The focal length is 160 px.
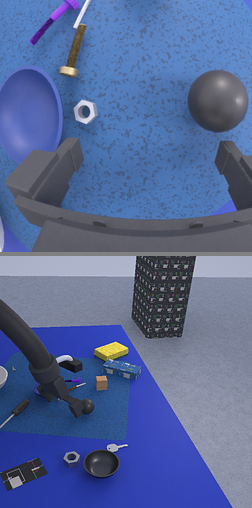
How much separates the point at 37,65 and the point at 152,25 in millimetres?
109

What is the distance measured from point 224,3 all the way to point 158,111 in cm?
13.1

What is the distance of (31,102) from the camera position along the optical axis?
0.126 metres

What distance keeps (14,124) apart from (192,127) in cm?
16.1

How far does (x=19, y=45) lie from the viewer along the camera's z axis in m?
0.126

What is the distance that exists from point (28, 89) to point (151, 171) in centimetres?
13.0

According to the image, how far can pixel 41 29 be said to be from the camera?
0.110m

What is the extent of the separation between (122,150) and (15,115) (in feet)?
0.355

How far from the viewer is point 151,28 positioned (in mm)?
111

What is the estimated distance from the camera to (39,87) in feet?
0.399

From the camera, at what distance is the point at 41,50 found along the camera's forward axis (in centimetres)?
12.4

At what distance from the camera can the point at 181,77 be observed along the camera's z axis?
113 mm

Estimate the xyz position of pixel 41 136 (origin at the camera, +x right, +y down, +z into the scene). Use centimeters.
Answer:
(-7.6, 1.0, 12.8)

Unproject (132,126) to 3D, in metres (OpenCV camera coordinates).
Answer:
(0.005, 0.001, 0.122)

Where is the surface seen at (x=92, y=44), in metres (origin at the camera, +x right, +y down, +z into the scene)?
(-0.030, -0.067, 0.118)

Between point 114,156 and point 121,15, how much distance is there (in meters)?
0.120

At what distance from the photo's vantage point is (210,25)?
105mm

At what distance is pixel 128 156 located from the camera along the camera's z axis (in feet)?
0.409
